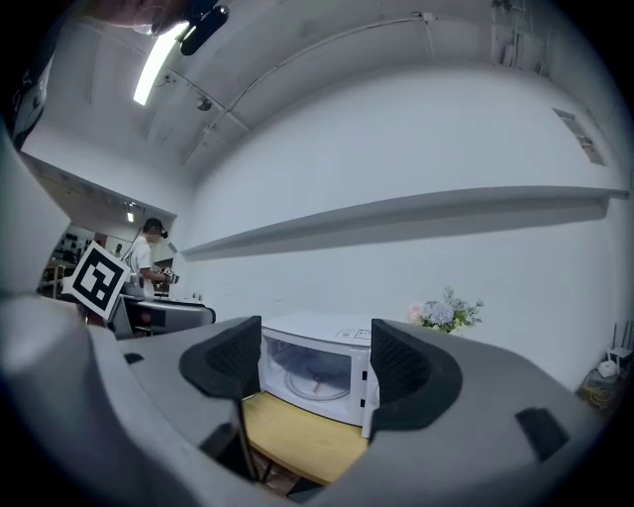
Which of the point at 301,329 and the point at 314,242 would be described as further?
the point at 314,242

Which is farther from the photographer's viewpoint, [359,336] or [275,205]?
[275,205]

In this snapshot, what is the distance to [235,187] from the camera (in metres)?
1.39

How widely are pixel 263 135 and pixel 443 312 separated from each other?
211.8 cm

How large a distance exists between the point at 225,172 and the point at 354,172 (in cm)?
181.9

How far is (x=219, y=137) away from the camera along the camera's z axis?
1.73 meters

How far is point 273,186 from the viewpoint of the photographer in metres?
1.05

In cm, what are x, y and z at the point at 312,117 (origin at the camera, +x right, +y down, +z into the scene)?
(-3.8, -117.7, 107.7)

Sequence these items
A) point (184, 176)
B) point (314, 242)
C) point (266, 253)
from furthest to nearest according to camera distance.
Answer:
point (184, 176) > point (266, 253) > point (314, 242)

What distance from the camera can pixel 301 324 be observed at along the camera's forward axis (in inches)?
17.29

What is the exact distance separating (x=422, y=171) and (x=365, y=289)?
64.6 centimetres

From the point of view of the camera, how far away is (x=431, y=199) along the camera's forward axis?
0.58 meters

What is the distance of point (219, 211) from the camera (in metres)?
1.46

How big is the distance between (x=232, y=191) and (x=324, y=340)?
1.64 meters

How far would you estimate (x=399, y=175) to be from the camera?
619 millimetres

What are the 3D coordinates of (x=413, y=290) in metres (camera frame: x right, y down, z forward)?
(0.461, 0.198, 0.627)

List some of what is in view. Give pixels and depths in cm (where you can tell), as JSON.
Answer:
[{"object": "person", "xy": [144, 257]}, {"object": "plate", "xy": [310, 381], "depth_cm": 40.4}]

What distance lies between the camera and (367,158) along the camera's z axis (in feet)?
2.37
